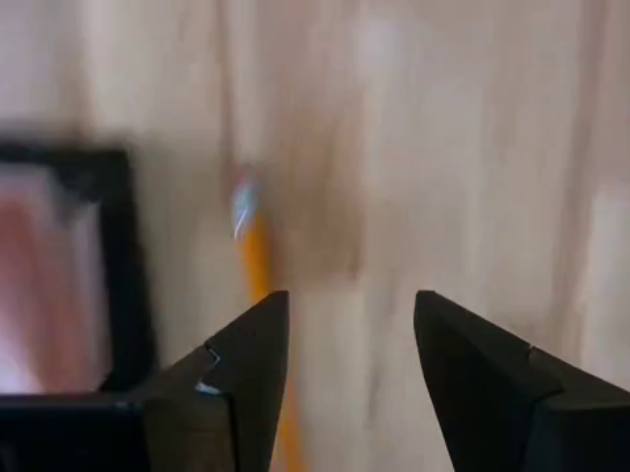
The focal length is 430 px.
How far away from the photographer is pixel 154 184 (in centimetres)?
14.7

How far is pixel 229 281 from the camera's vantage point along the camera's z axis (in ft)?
0.502

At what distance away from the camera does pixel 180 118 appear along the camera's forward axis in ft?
0.471

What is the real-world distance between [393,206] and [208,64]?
0.259ft

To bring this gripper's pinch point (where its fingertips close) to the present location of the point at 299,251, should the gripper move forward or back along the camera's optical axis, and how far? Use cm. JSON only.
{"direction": "forward", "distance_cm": 4.3}

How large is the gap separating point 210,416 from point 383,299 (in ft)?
0.373

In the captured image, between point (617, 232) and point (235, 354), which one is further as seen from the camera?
point (617, 232)

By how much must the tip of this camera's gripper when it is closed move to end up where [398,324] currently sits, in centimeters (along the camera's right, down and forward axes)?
(1.9, 1.3, 5.0)

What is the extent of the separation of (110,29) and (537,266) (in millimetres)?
170

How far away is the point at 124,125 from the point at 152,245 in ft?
0.137

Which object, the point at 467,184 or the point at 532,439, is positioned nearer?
the point at 532,439

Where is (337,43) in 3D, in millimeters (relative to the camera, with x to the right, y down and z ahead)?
(8, -64, 142)

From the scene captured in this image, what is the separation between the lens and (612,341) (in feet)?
0.537

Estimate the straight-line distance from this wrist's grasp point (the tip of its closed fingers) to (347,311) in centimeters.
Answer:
4.8

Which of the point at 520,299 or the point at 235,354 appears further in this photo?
the point at 520,299

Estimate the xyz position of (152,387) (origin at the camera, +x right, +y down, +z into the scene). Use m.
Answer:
(-0.023, 0.022, 0.061)

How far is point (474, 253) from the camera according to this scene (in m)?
0.156

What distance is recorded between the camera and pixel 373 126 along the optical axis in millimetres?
147

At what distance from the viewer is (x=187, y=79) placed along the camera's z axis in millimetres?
142

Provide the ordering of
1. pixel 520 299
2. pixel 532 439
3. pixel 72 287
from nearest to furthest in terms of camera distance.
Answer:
pixel 532 439 → pixel 72 287 → pixel 520 299

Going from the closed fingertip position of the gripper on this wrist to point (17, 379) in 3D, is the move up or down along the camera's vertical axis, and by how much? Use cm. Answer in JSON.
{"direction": "down", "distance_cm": 2.5}

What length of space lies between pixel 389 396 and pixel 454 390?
88mm

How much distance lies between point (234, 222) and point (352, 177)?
0.145 ft

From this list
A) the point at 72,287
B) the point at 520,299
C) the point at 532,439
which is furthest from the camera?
the point at 520,299

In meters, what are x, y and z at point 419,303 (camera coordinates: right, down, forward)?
(0.025, 0.016, 0.102)

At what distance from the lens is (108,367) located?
0.481ft

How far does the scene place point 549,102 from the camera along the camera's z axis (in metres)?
0.148
